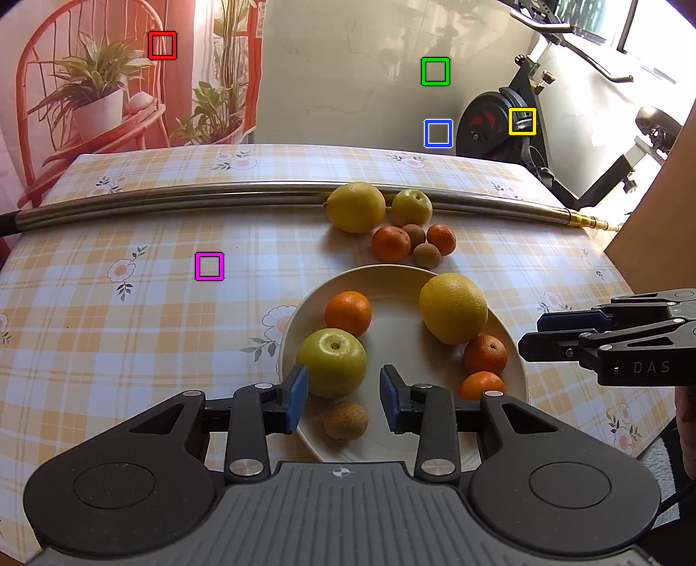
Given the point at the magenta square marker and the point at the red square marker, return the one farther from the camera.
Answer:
the point at the red square marker
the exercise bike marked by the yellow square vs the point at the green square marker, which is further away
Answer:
the point at the green square marker
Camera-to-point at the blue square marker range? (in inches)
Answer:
58.2 inches
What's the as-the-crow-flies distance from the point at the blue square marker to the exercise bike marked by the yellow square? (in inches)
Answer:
23.0 inches
